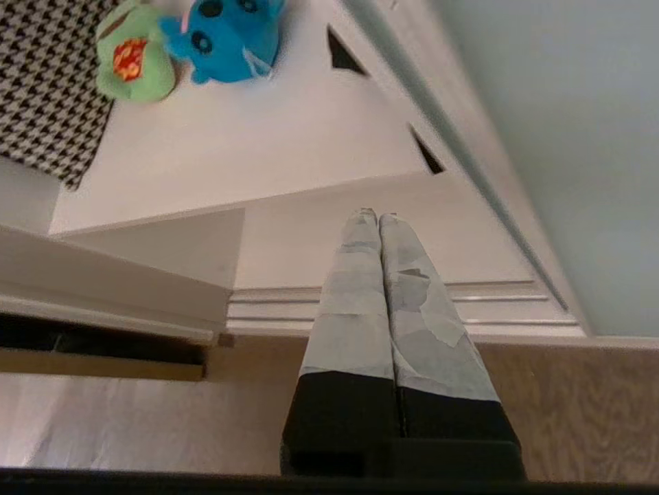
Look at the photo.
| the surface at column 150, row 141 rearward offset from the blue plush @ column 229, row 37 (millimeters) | 165 |
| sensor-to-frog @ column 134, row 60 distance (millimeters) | 627 |
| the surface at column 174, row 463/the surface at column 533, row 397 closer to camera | surface at column 533, row 397 |
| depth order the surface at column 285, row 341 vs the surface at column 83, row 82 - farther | surface at column 285, row 341 |
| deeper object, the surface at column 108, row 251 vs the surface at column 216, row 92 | surface at column 108, row 251 |
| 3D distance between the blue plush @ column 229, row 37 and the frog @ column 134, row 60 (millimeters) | 207 |
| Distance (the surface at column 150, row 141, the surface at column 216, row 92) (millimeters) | 139 |
